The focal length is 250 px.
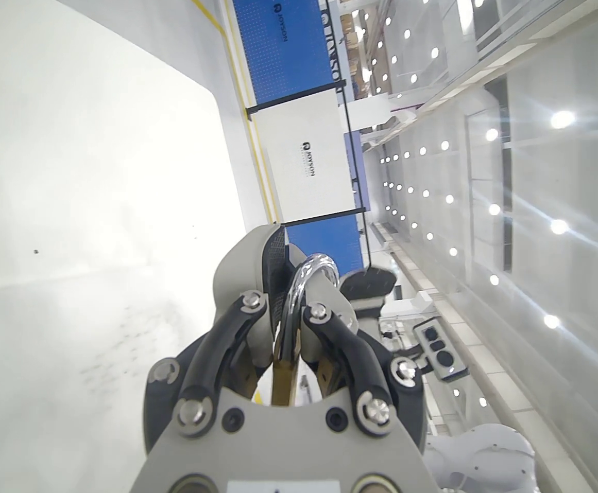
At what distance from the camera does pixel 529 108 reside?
438.6 cm

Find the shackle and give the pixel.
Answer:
(305, 271)

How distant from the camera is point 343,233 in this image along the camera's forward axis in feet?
10.884

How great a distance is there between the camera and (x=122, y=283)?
0.857ft

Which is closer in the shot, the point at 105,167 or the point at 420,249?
the point at 105,167

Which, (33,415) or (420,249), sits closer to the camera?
(33,415)

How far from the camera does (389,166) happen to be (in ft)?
28.702

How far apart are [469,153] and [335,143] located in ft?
16.515

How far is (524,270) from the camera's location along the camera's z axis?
525.3 cm

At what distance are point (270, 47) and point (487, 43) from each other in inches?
185.80

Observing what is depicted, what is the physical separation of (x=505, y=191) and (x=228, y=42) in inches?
238.80

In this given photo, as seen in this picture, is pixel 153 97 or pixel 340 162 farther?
pixel 340 162

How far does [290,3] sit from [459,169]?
584.3cm

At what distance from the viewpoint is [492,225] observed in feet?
19.212

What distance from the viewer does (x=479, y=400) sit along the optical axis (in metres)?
6.361

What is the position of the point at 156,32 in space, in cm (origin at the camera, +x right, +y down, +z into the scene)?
(-92.1, -138.8, 149.4)

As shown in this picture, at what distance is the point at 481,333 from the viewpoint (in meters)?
6.772

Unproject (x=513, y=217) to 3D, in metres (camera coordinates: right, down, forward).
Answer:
(4.688, -0.636, 5.268)
